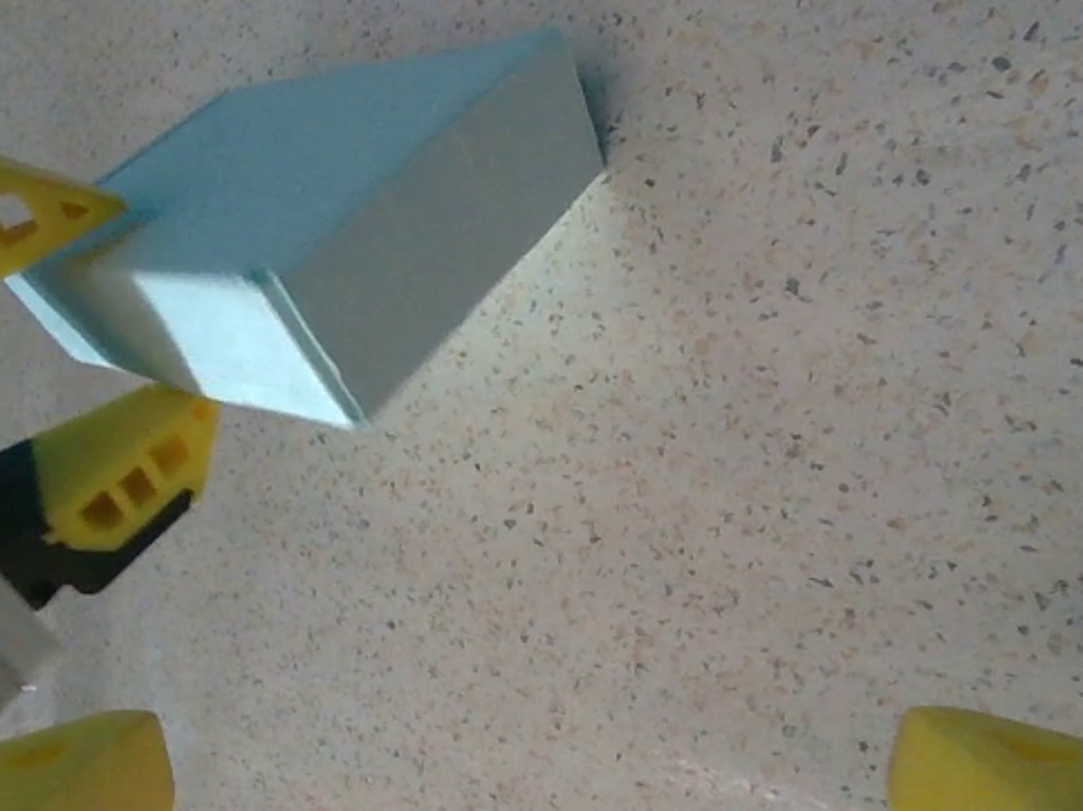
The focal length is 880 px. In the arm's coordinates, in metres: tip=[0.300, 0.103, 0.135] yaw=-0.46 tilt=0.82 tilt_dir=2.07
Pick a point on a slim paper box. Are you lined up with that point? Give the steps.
Slim paper box: pixel (332, 216)
Going straight down, the gripper lands at: (917, 571)
Error right in the image ≈ -0.083 m
Error up in the image ≈ 0.075 m
Image right, in the arm's axes = (cos(yaw), sin(yaw)) = (cos(-0.46), sin(-0.46)) = (0.896, -0.444)
Image up, in the arm's axes = (-sin(yaw), cos(yaw)) = (0.444, 0.896)
Move = error right × image right + error up × image up = -0.083 × (0.896, -0.444) + 0.075 × (0.444, 0.896) = (-0.041, 0.104) m
Goal = tip + move = (0.300, 0.103) + (-0.041, 0.104) = (0.259, 0.207) m
Length of the move = √((-0.041)² + 0.104²) = 0.112 m
Lined up (within 0.02 m)? 0.112 ≥ 0.02, so no
